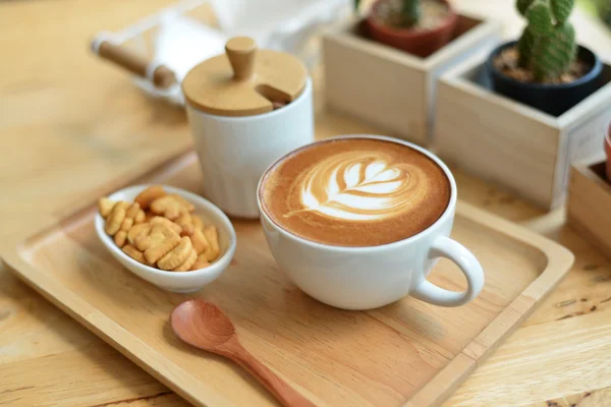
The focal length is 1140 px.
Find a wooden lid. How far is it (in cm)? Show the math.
Pixel: (244, 80)
Endpoints: (182, 89), (307, 71)
Apparent size = √((307 - 182)² + (89 - 71)²) = 126 px
Real size ≈ 8.0 cm
Depth = focal length · real size / apparent size = 1140 · 8.0 / 126 = 72.4 cm
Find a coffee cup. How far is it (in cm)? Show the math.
Pixel: (352, 255)
Endpoints: (259, 186), (483, 272)
Apparent size = √((483 - 259)² + (272 - 186)²) = 240 px
Real size ≈ 13.7 cm
Depth = focal length · real size / apparent size = 1140 · 13.7 / 240 = 65.1 cm
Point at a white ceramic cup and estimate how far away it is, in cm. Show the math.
Pixel: (377, 262)
Endpoints: (277, 262), (477, 262)
Apparent size = 477 - 277 = 200 px
Real size ≈ 11.2 cm
Depth = focal length · real size / apparent size = 1140 · 11.2 / 200 = 63.8 cm
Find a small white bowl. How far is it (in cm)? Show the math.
Pixel: (174, 277)
Endpoints: (96, 231), (233, 252)
Apparent size = √((233 - 96)² + (252 - 231)²) = 139 px
Real size ≈ 8.5 cm
Depth = focal length · real size / apparent size = 1140 · 8.5 / 139 = 69.7 cm
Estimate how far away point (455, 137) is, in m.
0.80
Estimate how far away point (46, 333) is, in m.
0.70
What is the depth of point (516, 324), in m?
0.67
